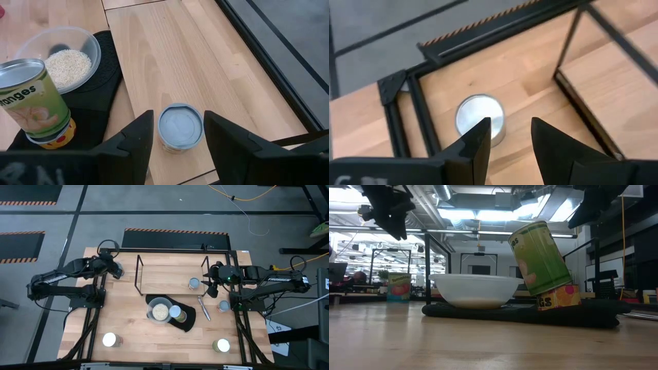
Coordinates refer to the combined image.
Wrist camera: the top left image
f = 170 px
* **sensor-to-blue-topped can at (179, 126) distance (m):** 0.23
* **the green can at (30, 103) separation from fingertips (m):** 0.21
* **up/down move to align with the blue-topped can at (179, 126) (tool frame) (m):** down 0.07
